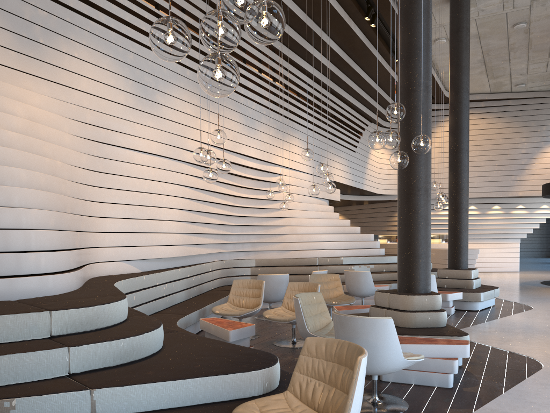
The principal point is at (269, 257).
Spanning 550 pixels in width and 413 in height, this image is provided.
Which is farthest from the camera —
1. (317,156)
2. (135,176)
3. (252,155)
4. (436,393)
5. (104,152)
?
(317,156)

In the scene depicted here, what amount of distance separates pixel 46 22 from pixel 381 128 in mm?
13341

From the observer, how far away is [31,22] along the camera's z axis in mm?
4915

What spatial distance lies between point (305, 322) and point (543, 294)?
8.51 m

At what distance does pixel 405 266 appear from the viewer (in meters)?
5.41

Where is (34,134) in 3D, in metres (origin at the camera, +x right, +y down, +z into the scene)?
(-2.32, -1.21, 4.67)

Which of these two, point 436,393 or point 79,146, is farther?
point 79,146

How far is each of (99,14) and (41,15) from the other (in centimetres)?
86

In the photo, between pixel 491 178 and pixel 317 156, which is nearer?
pixel 317 156

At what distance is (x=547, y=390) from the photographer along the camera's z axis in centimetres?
412

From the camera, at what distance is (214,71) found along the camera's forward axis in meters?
1.80

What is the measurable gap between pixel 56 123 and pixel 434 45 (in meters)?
10.2

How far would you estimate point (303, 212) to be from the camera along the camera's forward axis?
35.3 ft

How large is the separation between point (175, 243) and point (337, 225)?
17.8 feet

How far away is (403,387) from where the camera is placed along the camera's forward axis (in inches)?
168

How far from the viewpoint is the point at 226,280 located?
9801mm

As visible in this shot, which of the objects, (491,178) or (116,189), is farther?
(491,178)

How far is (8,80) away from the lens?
4.68m

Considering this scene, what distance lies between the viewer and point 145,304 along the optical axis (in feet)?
19.4

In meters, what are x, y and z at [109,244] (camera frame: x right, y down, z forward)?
(-1.97, -0.16, 5.84)

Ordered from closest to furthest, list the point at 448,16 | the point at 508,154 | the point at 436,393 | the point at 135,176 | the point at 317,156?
the point at 436,393, the point at 135,176, the point at 448,16, the point at 317,156, the point at 508,154

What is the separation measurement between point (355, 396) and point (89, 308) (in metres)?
1.85

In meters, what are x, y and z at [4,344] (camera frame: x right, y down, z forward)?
(-1.57, 0.51, 2.80)
